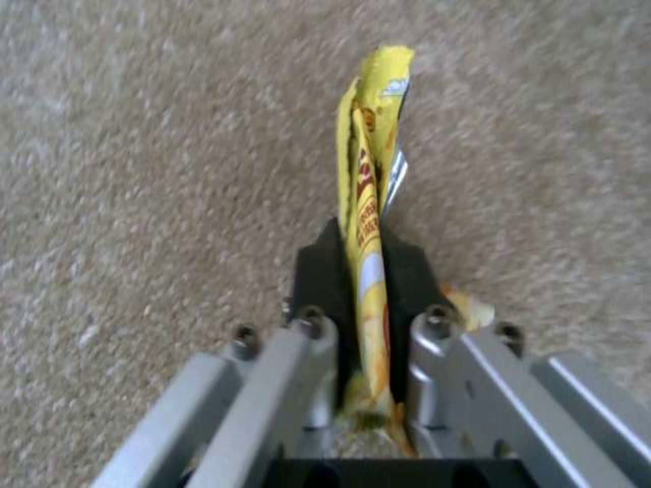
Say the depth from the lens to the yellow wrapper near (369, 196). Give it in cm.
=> 10.9 centimeters
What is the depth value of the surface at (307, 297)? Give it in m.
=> 0.093 meters
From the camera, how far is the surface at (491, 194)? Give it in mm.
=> 143 millimeters
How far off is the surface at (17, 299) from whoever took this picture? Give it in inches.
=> 4.9 inches
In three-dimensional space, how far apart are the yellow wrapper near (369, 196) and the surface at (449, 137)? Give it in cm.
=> 6.1 centimeters
